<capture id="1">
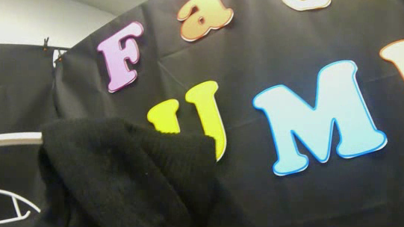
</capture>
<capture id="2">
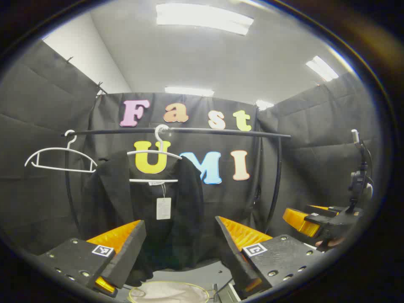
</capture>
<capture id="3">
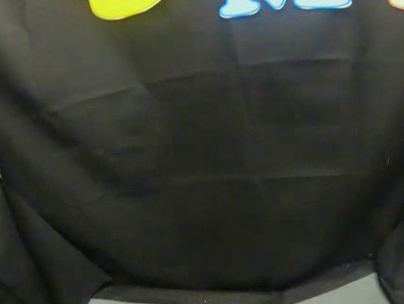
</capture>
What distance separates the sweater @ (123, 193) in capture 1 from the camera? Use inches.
5
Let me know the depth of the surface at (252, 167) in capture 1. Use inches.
28
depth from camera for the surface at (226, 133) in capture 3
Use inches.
33
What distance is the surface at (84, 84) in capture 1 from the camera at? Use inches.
44
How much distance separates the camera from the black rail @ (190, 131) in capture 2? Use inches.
16
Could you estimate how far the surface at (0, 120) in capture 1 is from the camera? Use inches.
35
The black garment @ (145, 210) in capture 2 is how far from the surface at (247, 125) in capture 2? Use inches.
44
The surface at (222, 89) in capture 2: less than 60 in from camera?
No.
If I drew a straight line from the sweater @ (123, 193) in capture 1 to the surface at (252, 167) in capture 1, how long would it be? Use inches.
25
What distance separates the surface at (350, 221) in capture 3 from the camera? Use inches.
36
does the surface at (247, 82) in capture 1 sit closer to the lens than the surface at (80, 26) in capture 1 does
Yes.
